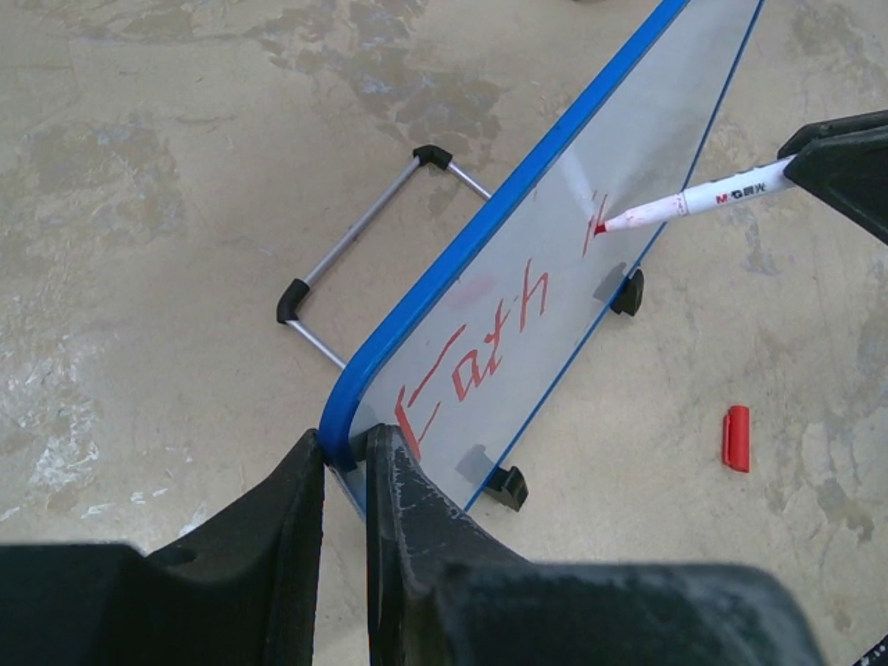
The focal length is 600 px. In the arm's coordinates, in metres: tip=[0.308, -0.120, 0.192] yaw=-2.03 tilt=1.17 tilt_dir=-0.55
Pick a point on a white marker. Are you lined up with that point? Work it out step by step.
White marker: at (699, 199)
Spot straight below the gripper: (300, 486)
Error right in the image ≈ 0.119 m
Error up in the image ≈ 0.087 m
Image right, in the arm's axes = (cos(yaw), sin(yaw)) = (cos(-2.03), sin(-2.03)) = (-0.443, -0.896)
Image up, in the arm's axes = (-sin(yaw), cos(yaw)) = (0.896, -0.443)
Move = error right × image right + error up × image up = 0.119 × (-0.443, -0.896) + 0.087 × (0.896, -0.443) = (0.025, -0.145) m
New position = tip + move = (0.308, -0.120) + (0.025, -0.145) = (0.333, -0.265) m
Length of the move = √(0.025² + (-0.145)²) = 0.147 m
Lined up (within 0.02 m)? 0.147 ≥ 0.02, so no
